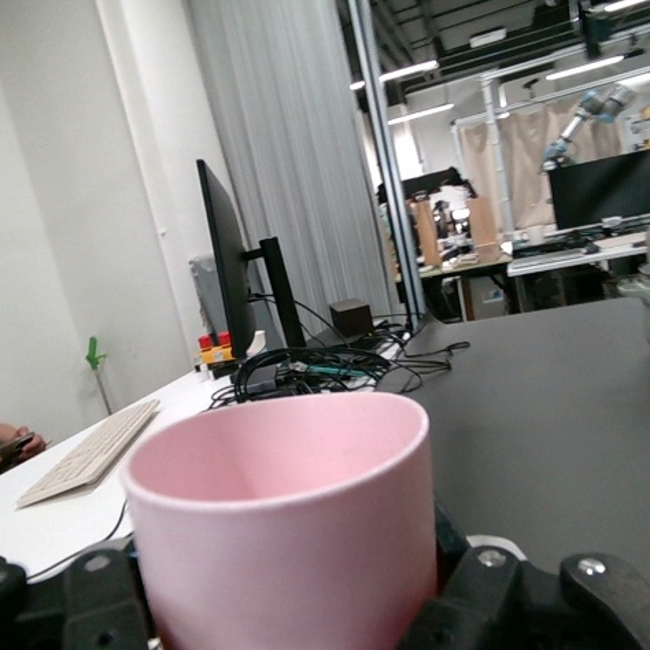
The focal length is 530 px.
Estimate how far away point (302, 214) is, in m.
2.723
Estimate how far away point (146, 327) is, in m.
2.516
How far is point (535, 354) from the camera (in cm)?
102.1
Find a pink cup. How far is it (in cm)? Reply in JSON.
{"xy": [281, 512], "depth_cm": 8.6}
